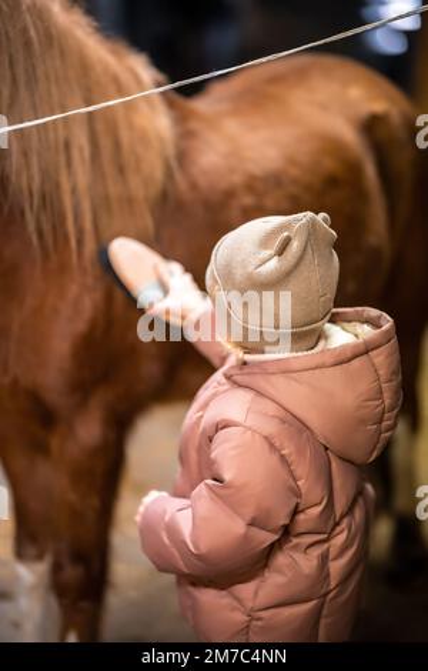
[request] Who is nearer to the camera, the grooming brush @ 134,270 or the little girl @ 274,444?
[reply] The little girl is closest.
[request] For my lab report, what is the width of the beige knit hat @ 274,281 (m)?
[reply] Best guess: 0.177 m.
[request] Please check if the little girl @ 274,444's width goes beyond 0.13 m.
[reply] yes
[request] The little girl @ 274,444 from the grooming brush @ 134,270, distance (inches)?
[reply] ~20.5 in
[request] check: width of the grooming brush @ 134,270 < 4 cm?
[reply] no
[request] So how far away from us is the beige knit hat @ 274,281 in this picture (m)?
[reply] Estimated at 1.832 m.
